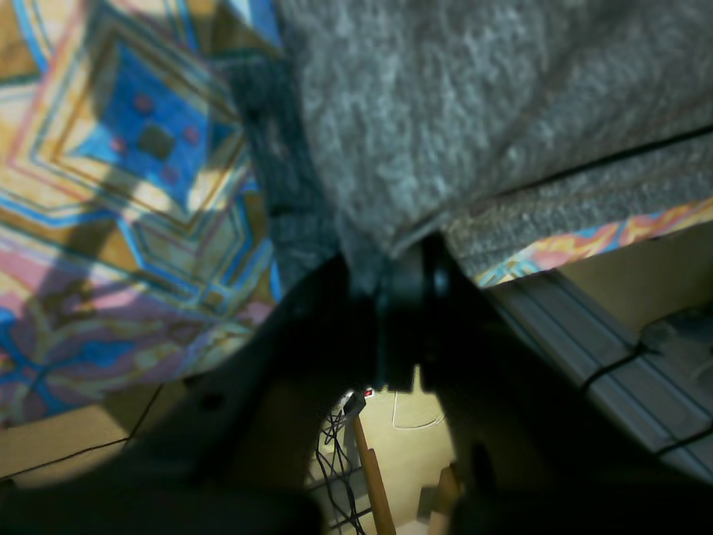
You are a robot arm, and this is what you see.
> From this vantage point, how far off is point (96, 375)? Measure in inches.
6.1 inches
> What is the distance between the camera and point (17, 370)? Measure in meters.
0.148 meters
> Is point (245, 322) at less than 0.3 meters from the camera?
yes
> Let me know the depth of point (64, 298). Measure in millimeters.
139 millimeters
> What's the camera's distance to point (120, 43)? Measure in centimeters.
10.8 centimeters
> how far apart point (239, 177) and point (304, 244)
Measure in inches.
1.2 inches
